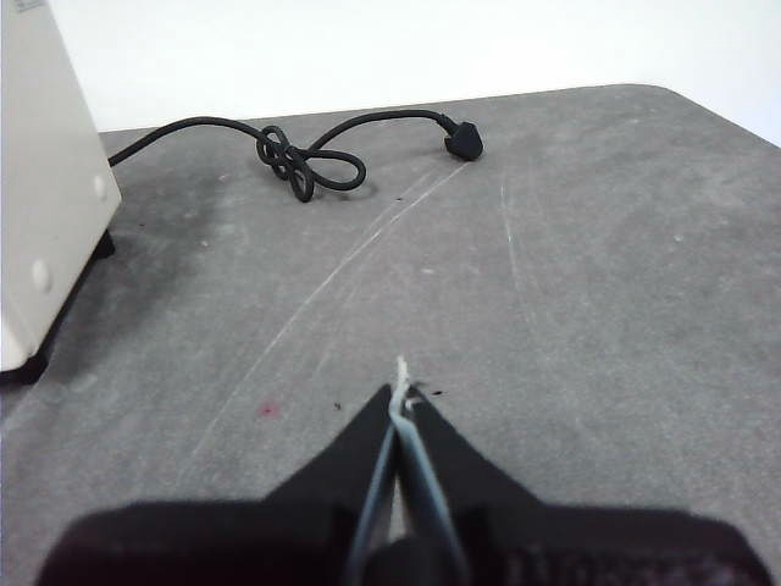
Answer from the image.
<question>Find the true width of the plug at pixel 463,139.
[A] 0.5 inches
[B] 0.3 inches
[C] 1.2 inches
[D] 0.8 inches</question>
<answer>C</answer>
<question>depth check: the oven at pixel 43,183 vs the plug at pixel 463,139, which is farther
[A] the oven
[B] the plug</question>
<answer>B</answer>
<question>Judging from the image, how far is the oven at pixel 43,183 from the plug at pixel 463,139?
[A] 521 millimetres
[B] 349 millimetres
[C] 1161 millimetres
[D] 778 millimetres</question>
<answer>B</answer>
